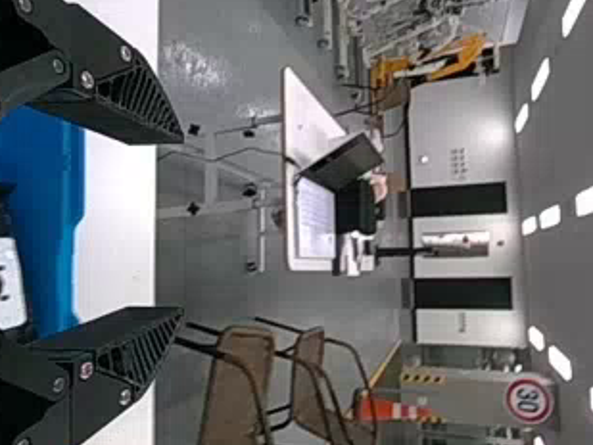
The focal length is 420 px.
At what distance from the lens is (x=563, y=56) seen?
5394mm

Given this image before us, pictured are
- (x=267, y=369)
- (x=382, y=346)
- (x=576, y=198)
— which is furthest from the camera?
(x=382, y=346)

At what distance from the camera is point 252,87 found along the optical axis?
2.561 metres

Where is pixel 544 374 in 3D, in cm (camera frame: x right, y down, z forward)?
(460.3, 284.3, 741.9)

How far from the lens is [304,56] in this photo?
3.479 meters

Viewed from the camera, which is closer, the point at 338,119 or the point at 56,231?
the point at 56,231

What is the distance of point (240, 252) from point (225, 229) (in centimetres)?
19.5

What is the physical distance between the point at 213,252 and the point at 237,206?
2.706 ft

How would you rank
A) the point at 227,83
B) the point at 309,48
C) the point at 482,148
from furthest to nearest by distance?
the point at 482,148 > the point at 309,48 > the point at 227,83

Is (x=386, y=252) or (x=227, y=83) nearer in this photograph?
(x=227, y=83)

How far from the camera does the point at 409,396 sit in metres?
7.371

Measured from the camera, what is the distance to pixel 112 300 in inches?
19.39

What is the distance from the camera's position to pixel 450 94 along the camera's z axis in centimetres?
929.3

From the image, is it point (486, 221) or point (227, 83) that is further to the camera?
point (486, 221)

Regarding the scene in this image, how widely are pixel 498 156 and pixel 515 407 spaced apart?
6.475 m

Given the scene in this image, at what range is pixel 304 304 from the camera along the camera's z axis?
323.2cm

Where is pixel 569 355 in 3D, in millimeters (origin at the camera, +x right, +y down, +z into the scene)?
(3954, 1940, 5763)

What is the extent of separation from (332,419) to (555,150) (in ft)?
19.996

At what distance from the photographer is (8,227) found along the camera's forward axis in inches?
14.30

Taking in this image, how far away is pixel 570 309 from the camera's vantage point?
5.596m

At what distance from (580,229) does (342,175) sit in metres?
5.075

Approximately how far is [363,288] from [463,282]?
5.139 m

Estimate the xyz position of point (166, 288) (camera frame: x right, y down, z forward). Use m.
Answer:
(-0.532, 0.272, 1.745)
